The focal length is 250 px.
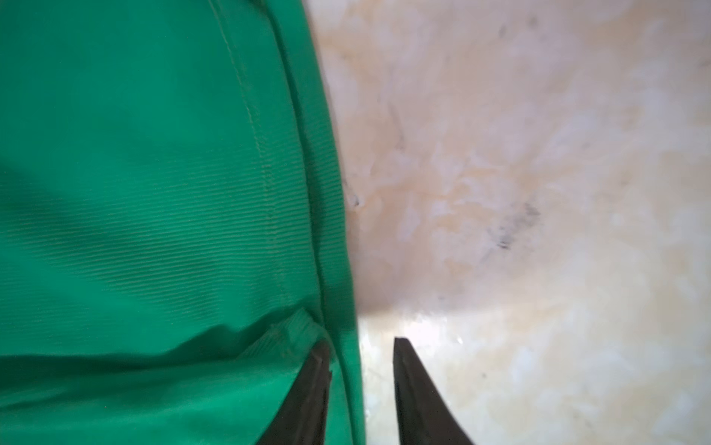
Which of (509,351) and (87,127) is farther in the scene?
(509,351)

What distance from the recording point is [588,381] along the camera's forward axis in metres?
0.117

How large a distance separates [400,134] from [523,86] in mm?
48

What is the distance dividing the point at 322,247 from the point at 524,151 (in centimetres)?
8.6

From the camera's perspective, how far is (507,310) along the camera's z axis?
11.0cm

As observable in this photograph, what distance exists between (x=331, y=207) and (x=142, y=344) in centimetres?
9.0

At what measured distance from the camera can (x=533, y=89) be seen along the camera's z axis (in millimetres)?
92

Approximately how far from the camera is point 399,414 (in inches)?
3.40

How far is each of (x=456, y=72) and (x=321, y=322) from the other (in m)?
0.103

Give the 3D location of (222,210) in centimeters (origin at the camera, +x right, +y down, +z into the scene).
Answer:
(-4.9, -0.4, 9.4)

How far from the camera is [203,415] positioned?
0.106m

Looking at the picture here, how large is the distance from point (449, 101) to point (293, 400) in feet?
0.338

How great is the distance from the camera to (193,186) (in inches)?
3.60

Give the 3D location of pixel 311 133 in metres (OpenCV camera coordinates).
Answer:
(-0.016, -0.031, 0.093)

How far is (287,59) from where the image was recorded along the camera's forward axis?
3.45 inches

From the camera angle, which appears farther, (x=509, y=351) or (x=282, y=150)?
(x=509, y=351)

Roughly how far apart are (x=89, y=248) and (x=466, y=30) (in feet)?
0.498

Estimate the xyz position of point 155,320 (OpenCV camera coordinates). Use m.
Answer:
(-0.076, 0.035, 0.099)

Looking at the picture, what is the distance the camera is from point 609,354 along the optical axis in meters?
0.115

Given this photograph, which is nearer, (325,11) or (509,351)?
(325,11)

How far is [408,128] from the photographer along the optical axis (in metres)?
0.094
